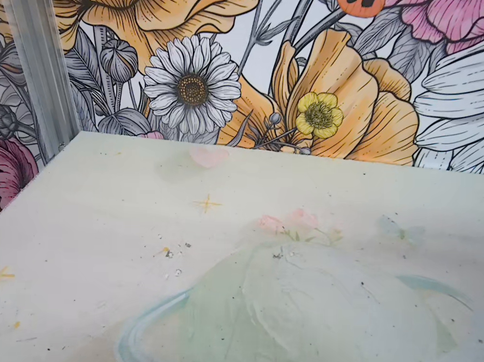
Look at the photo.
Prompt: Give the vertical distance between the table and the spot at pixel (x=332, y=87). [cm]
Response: Its height is 7.4 centimeters.

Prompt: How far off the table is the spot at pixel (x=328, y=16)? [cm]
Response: It's 14.5 centimeters up.

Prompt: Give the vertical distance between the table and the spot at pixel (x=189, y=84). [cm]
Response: It's 6.3 centimeters up.

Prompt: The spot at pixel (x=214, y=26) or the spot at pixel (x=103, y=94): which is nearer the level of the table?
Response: The spot at pixel (x=103, y=94) is lower.

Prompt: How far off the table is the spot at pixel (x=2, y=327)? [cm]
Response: Its height is 0.0 centimeters.

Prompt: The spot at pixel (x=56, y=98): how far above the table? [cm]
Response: It's 4.1 centimeters up.

